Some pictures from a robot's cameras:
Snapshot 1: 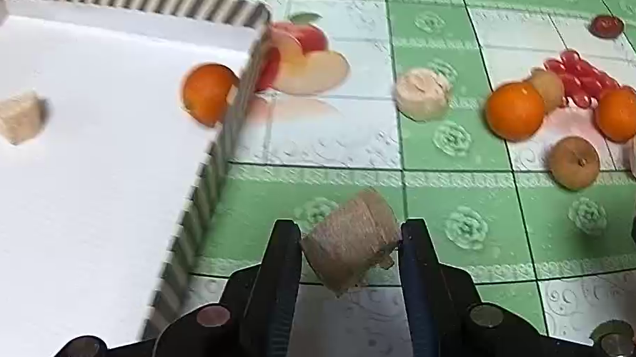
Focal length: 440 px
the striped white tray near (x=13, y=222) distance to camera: 6.6 inches
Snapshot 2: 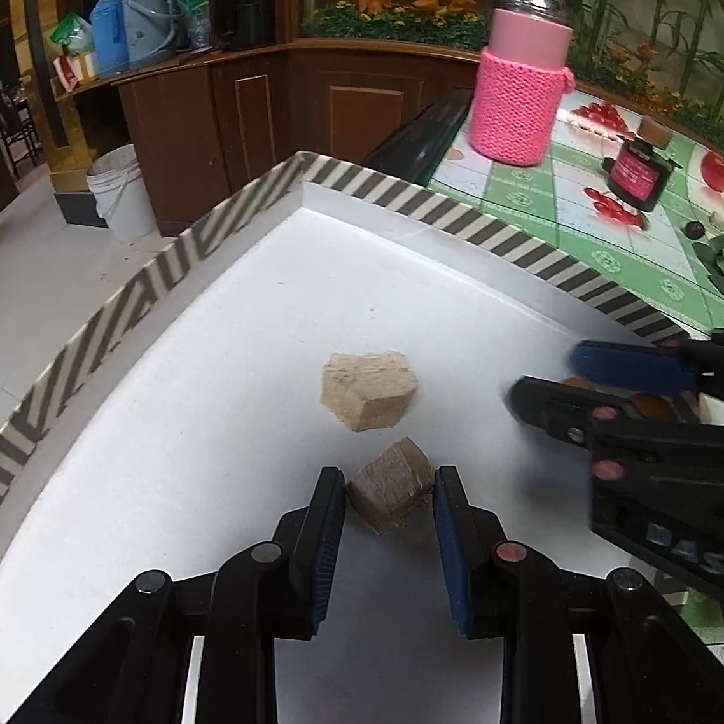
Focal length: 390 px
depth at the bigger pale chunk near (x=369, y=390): 5.0 inches
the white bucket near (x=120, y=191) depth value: 45.7 inches
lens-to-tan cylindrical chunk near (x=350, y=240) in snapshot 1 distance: 4.3 inches
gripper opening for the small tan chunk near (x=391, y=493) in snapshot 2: 1.1 inches
